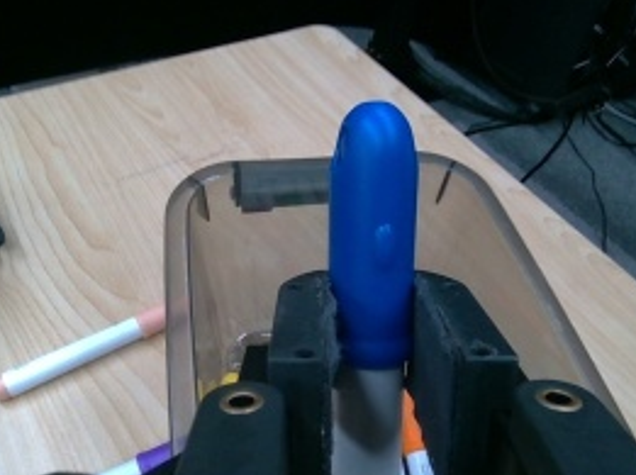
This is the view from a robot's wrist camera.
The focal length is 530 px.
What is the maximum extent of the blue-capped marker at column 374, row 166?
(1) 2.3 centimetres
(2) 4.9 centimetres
(2)
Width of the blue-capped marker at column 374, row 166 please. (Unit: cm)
1.6 centimetres
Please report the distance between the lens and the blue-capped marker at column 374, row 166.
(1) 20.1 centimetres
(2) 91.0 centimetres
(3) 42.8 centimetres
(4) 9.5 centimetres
(4)
